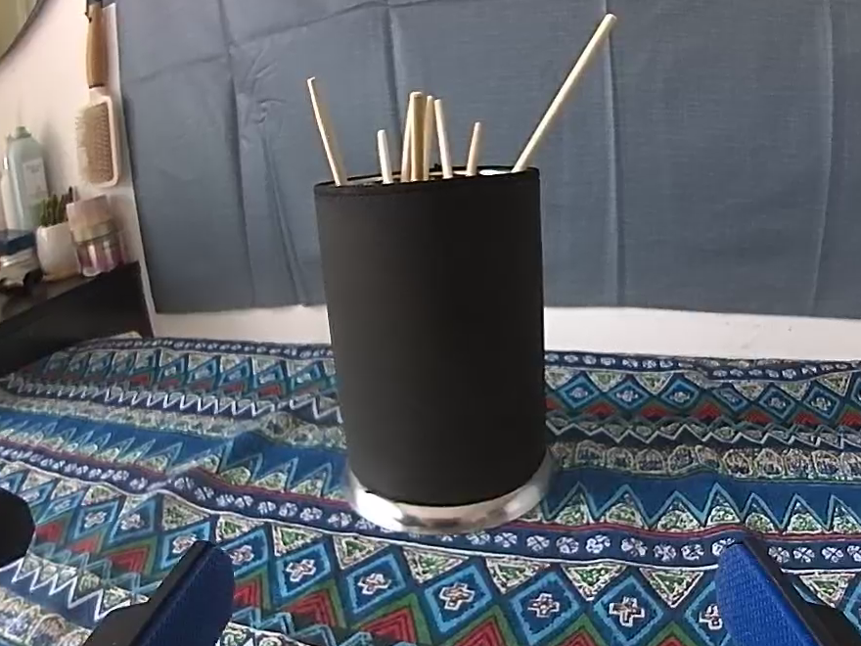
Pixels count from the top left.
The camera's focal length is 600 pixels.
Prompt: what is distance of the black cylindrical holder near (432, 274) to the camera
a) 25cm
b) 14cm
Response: a

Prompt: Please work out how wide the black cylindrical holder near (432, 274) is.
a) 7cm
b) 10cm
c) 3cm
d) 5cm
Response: b

